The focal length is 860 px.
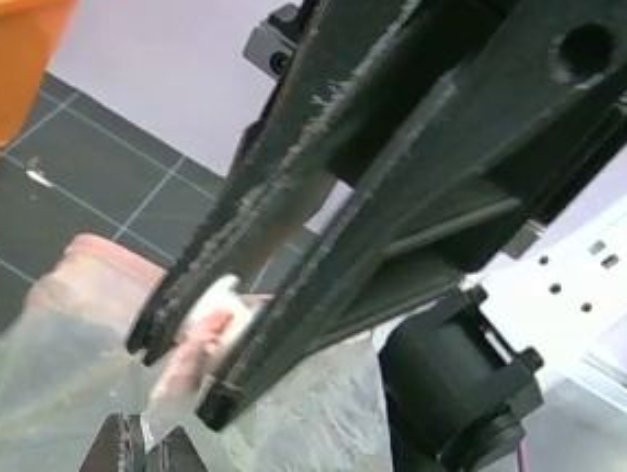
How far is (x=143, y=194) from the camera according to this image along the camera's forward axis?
0.690 meters

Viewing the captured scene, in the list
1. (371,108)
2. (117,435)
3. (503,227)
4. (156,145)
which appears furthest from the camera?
(156,145)

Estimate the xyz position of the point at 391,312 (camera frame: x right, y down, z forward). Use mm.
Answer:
(15, 16, 178)

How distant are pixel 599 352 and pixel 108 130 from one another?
0.484 m

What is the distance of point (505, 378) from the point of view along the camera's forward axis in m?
0.473

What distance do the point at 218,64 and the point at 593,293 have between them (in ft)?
1.315

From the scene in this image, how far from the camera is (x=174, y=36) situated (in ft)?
2.470

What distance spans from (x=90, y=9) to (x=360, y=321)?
0.654 meters

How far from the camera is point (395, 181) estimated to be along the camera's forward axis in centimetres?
14.3

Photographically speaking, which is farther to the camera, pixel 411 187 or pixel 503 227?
pixel 503 227

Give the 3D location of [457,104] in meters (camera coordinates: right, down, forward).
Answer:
(0.022, -0.020, 0.143)

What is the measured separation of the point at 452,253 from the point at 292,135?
5.7cm

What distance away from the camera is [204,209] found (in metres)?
0.719

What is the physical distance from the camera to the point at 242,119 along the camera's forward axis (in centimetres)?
77.5

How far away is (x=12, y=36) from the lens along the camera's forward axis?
1.642ft

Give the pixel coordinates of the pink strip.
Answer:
(99, 264)

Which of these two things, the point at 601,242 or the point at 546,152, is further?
the point at 601,242

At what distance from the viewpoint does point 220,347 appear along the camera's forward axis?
140 mm
